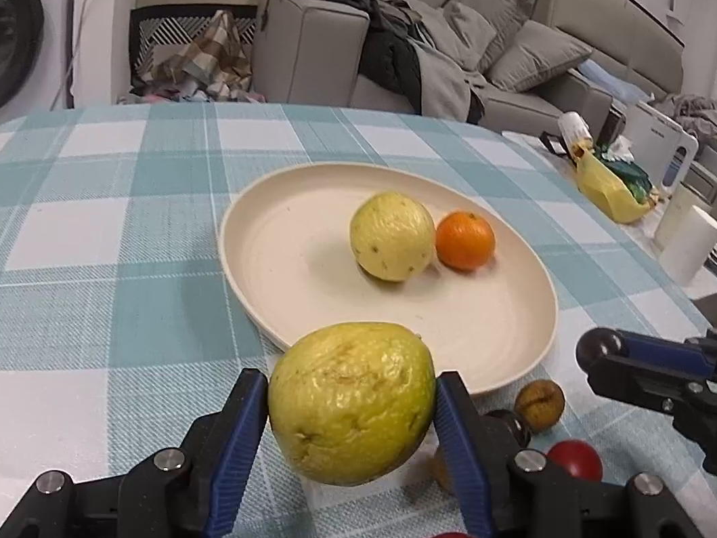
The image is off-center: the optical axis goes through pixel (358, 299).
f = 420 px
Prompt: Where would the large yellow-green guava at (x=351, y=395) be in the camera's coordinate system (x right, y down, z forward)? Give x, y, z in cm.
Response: [0.1, 3.1, 9.9]

